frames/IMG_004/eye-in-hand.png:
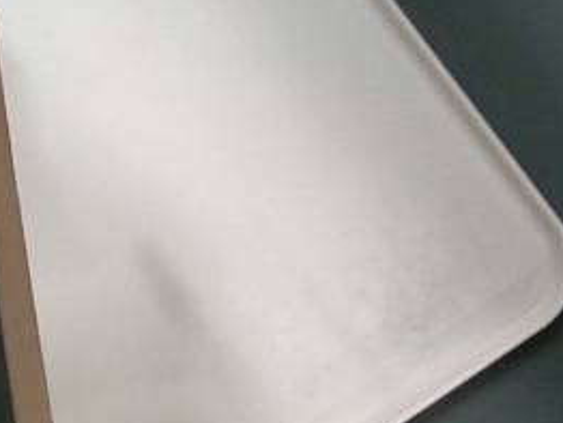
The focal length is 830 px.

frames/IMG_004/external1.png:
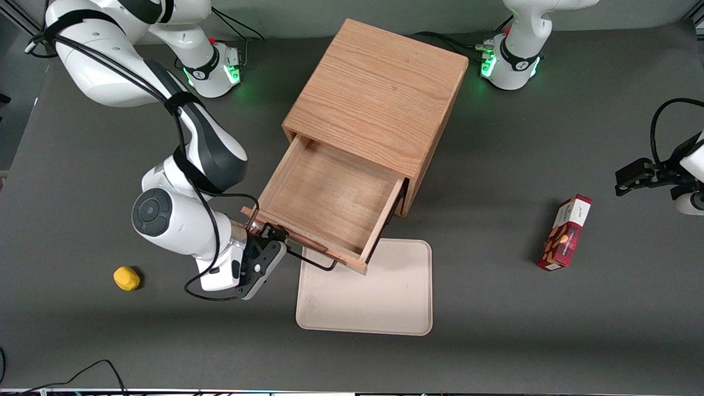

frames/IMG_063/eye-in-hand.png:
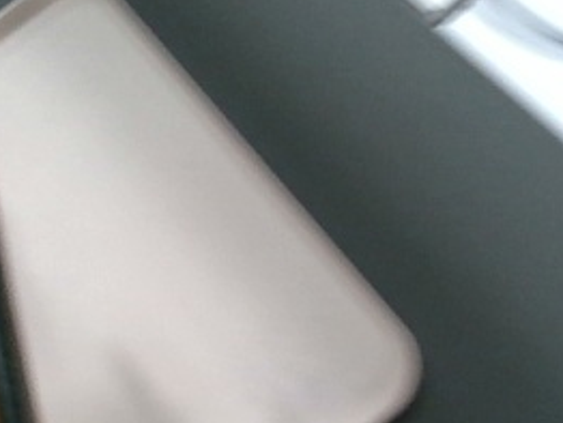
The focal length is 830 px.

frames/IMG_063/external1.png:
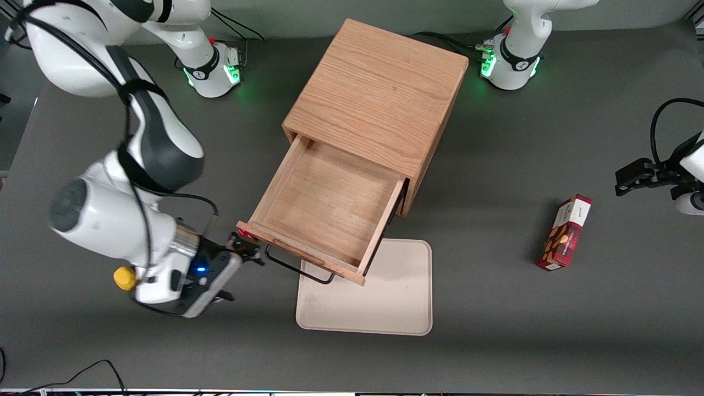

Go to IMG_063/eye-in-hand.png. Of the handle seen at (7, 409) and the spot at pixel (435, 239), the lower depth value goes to the handle seen at (7, 409).
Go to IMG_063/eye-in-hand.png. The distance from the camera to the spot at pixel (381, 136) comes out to 53.3 cm.
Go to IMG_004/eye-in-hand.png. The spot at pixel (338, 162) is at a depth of 40.4 cm.
